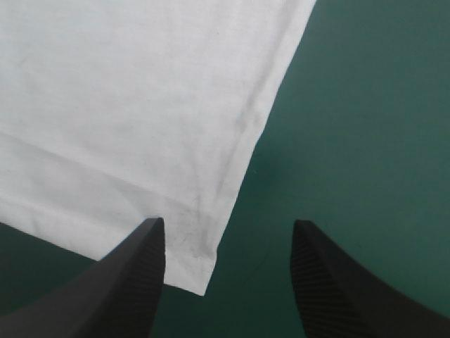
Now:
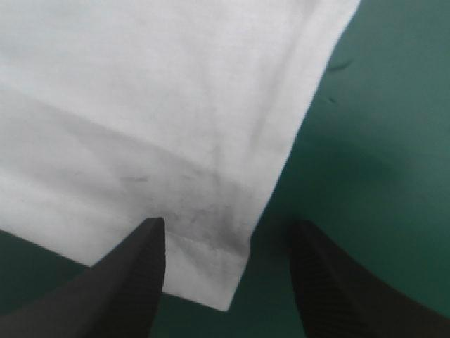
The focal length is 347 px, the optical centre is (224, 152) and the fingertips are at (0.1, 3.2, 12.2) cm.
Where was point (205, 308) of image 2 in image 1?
[191, 294]
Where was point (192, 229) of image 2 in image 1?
[183, 245]
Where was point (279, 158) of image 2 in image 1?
[231, 201]
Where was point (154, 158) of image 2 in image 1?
[164, 203]
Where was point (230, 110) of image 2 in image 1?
[206, 176]
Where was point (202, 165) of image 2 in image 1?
[190, 206]
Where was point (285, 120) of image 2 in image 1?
[234, 181]
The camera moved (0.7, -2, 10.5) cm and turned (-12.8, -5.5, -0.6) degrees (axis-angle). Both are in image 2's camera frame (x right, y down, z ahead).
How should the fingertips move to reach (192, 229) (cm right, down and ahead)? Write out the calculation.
Same point in image 1: (183, 245)
Lens distortion: small
With the camera's turn undone = (183, 245) rotated by (12.8, 5.5, 0.6) degrees = (217, 165)
Shift in y = 165 − 229 = -64 px
Pixels from centre = 165 − 152 = 13 px
Depth = (focal length × move down − pixels from centre × move ahead) ÷ shift = (347 × (-2) − 13 × 10.5) ÷ (-64) = (-694 − 136.5) ÷ (-64) = -830.5 ÷ (-64) = 13.0 cm
Right of the camera = (x − centre x) × depth ÷ focal length = (192 − 224) × 13.0 ÷ 347 = -1.2 cm
Down from the camera = (y − centre y) × depth ÷ focal length = (229 − 152) × 13.0 ÷ 347 = 2.9 cm
From the fingertips = (right, down, depth) − fingertips = (-1.2, 2.9, 13.0) − (0.1, 3.2, 12.2) = (-1.3, -0.3, 0.8) cm
Would the fingertips close on that exact spot? maybe
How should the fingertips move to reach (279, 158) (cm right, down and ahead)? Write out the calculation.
Same point in image 1: (231, 201)
Lens distortion: small
With the camera's turn undone = (231, 201) rotated by (12.8, 5.5, 0.6) degrees = (264, 123)
Shift in y = 123 − 158 = -35 px
Pixels from centre = 123 − 152 = -29 px
Depth = (focal length × move down − pixels from centre × move ahead) ÷ shift = (347 × (-2) − (-29) × 10.5) ÷ (-35) = (-694 − (-304.5)) ÷ (-35) = -389.5 ÷ (-35) = 11.1 cm
Right of the camera = (x − centre x) × depth ÷ focal length = (279 − 224) × 11.1 ÷ 347 = 1.8 cm
Down from the camera = (y − centre y) × depth ÷ focal length = (158 − 152) × 11.1 ÷ 347 = 0.2 cm
From the fingertips = (right, down, depth) − fingertips = (1.8, 0.2, 11.1) − (0.1, 3.2, 12.2) = (1.7, -3.0, -1.1) cm
Would the fingertips close on that exact spot? no
